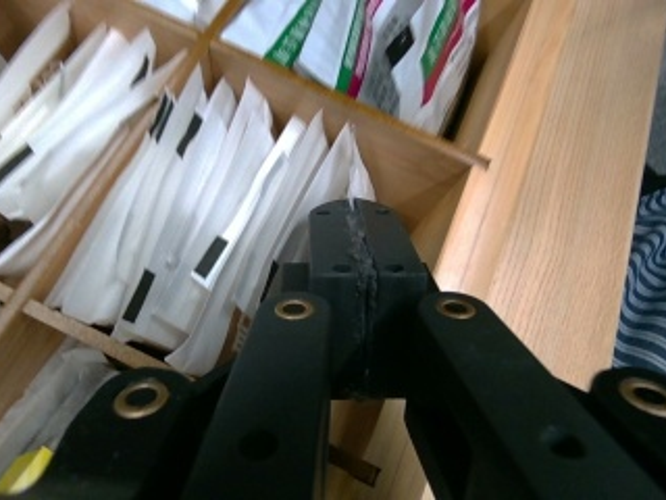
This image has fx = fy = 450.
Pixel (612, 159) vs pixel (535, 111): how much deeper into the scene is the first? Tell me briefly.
Roughly 9.3 cm farther from the camera.
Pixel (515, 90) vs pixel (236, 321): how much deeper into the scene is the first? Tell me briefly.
Roughly 2.0 cm farther from the camera.
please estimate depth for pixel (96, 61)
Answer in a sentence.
It's 10.4 cm away.
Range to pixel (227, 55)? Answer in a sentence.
Pixel (227, 55) sits about 10.3 cm away.
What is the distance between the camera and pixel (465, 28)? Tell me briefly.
Approximately 13.0 cm.
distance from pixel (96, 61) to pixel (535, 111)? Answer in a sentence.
The distance is about 10.6 cm.
